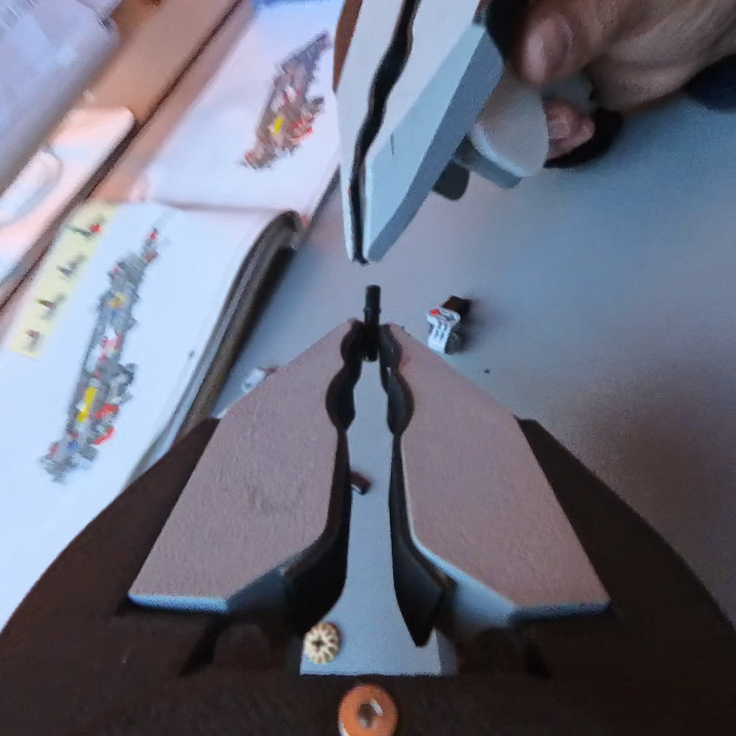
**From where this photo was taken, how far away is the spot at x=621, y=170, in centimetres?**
23cm

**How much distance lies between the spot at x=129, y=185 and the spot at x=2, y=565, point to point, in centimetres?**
30cm

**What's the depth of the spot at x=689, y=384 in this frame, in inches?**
7in

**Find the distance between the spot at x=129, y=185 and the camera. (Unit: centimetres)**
42cm

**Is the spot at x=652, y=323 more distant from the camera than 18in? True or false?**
false

